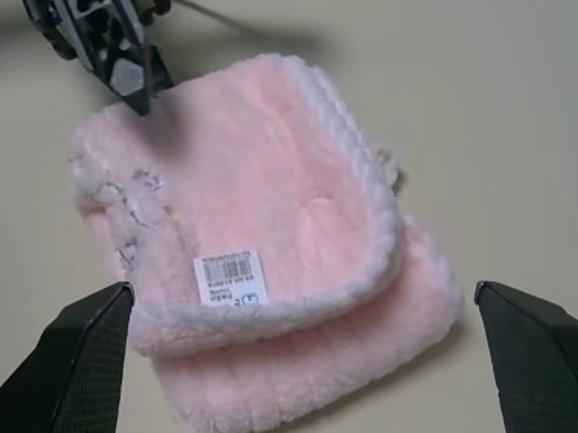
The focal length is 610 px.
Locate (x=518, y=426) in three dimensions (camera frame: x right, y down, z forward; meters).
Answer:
(0.039, 0.035, 0.102)

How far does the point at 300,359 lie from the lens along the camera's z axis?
252mm

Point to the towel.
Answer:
(263, 269)

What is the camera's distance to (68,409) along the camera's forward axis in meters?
0.088

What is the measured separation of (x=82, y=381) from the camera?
0.311ft

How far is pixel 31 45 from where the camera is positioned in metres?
0.370

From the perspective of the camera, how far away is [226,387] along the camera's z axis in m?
0.247

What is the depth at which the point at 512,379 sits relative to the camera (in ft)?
0.349

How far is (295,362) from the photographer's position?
0.252 meters

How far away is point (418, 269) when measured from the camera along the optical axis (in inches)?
10.48
